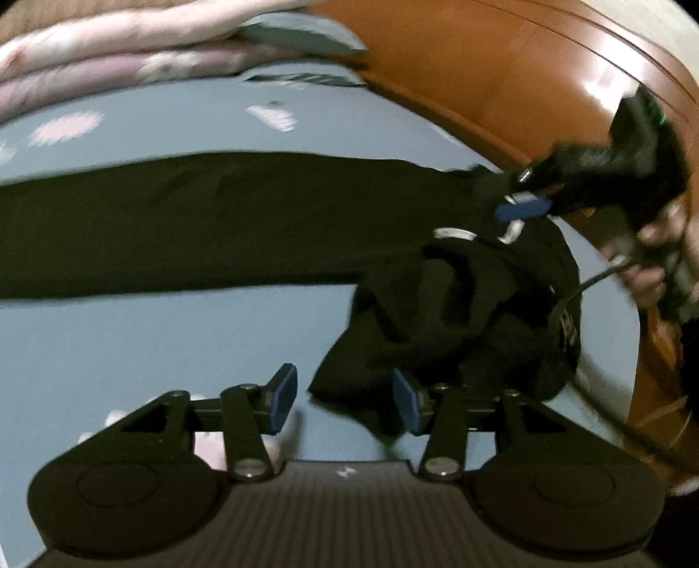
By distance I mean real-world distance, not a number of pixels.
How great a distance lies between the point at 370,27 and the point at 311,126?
0.720m

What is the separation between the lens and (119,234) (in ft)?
0.798

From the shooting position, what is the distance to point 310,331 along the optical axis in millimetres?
247

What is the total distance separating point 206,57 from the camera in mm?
635

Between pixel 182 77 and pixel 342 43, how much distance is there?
49.8 cm

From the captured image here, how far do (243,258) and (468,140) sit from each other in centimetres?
76.6

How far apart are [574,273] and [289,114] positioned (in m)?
0.588

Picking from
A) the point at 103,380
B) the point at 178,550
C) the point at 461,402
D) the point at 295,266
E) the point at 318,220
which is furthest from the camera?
the point at 318,220

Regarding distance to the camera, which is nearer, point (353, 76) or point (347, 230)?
point (347, 230)

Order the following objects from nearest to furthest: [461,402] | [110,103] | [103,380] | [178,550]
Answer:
[178,550]
[461,402]
[103,380]
[110,103]

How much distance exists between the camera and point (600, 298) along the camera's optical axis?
0.461 metres

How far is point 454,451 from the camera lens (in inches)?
2.60

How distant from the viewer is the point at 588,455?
0.171 ft

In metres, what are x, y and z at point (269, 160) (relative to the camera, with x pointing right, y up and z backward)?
(-0.099, 0.176, -0.392)

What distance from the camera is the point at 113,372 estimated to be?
17.2 centimetres

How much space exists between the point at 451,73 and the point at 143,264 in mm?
937

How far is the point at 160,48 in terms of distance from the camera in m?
0.543

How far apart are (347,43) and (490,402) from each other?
3.599 feet

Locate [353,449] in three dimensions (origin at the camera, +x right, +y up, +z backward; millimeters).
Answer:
(5, -99, -192)

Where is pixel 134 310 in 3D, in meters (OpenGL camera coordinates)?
(-0.159, -0.012, -0.208)

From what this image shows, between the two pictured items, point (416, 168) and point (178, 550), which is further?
point (416, 168)

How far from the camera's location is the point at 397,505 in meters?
0.050

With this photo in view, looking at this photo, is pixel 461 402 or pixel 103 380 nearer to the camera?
pixel 461 402
